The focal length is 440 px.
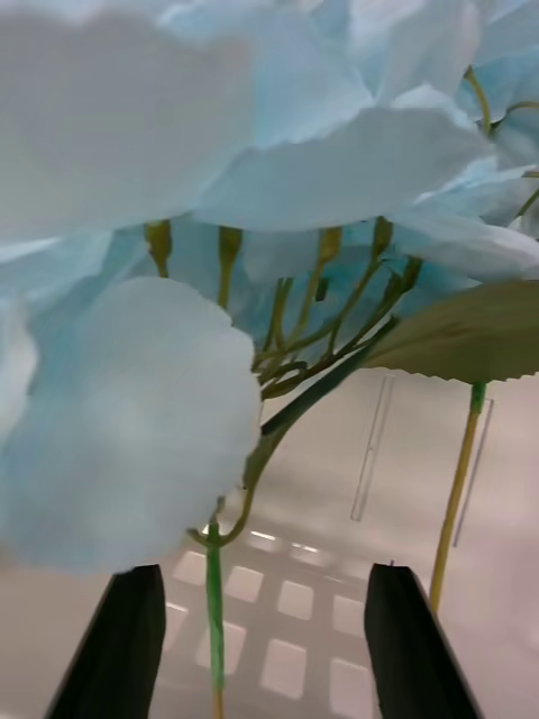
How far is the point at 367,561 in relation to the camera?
22.0cm

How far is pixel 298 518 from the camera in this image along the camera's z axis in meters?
0.225

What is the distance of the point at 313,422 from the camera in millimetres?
225

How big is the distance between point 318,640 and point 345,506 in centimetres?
6.3

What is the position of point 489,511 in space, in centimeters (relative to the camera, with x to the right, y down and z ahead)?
(10.8, 7.4, 21.2)

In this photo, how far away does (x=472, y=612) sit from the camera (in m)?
0.214

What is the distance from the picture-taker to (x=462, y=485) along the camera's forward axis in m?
0.214

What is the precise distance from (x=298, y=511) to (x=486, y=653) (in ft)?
0.382

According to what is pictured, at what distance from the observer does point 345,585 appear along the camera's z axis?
0.702 feet

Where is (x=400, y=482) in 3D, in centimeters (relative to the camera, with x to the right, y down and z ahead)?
(6.6, 6.1, 21.8)

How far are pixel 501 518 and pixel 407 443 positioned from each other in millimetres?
57

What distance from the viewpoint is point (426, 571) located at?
21.7 centimetres

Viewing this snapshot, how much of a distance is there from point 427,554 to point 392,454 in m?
0.052

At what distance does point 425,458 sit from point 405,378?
4.1 cm

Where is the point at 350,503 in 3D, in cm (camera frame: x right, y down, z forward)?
(4.2, 7.3, 22.2)

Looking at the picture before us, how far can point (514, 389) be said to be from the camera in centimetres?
20.9

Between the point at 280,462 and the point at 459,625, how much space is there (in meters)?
0.118

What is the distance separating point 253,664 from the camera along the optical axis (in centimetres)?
16.5
